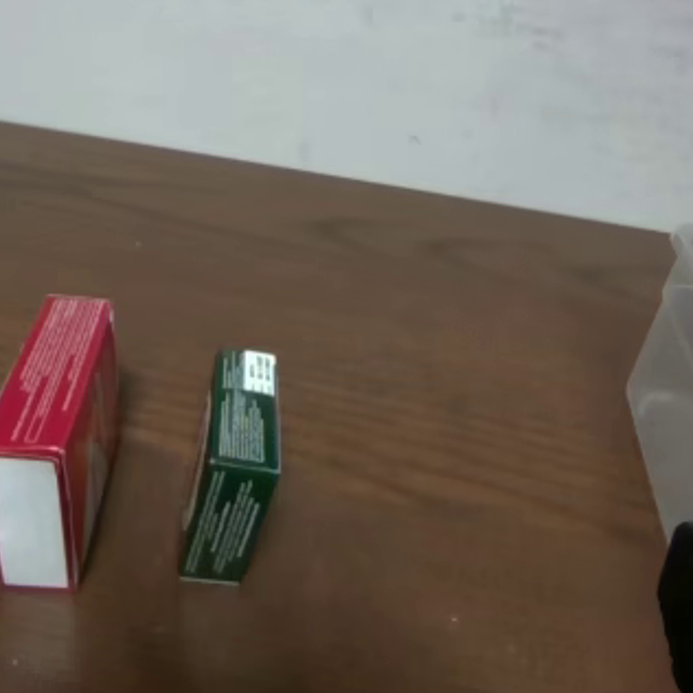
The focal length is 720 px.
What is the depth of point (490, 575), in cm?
29.1
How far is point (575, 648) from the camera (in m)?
0.268
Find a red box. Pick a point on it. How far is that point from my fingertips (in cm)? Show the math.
Where the fingertips would meet: at (302, 566), depth ≈ 9.5 cm
Red box: at (47, 446), depth ≈ 22.2 cm
Ahead = object depth − fingertip depth = 22.2 − 9.5 = 12.7 cm
Right of the fingertips ≈ -8.1 cm
Down from the fingertips ≈ 0.8 cm
Total distance = √(ahead² + right² + down²) = √(12.7² + (-8.1)² + 0.8²) = 15.1 cm
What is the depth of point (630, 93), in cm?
53.9
